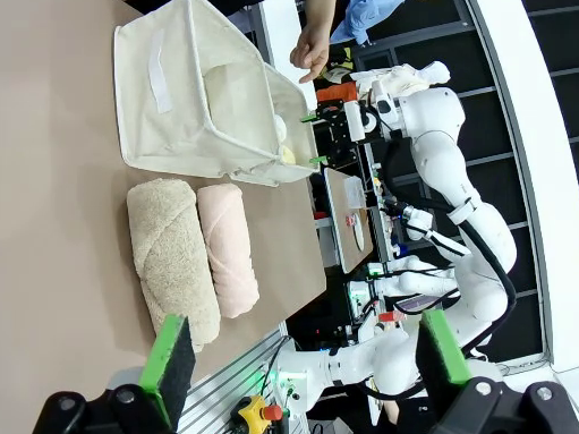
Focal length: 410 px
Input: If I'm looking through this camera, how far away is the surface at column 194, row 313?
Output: 47.4 centimetres
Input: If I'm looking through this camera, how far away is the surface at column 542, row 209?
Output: 351.6 centimetres
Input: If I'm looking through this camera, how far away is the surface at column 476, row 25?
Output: 374.2 centimetres
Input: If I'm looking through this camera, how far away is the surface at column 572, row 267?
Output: 340.0 centimetres
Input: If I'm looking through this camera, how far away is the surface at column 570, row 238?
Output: 341.7 centimetres
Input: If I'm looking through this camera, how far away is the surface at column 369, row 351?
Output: 108.4 centimetres
